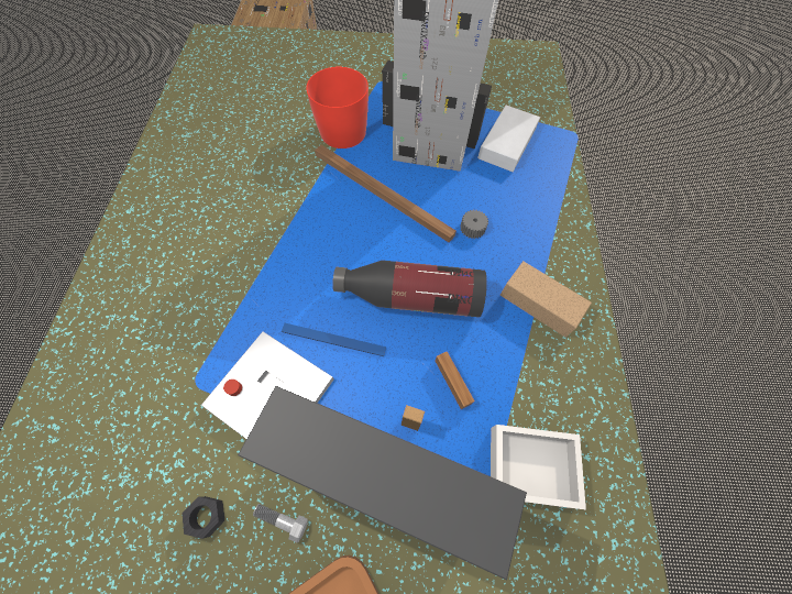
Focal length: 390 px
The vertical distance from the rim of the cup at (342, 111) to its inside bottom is 0.08 m.
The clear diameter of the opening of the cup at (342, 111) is 0.08 m.
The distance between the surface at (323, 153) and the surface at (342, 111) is 0.07 m.
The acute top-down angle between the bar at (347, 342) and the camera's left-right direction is 14 deg.
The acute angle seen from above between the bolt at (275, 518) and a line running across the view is 21 deg.
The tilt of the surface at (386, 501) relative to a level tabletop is 0 deg.
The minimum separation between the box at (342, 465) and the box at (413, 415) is 0.03 m.
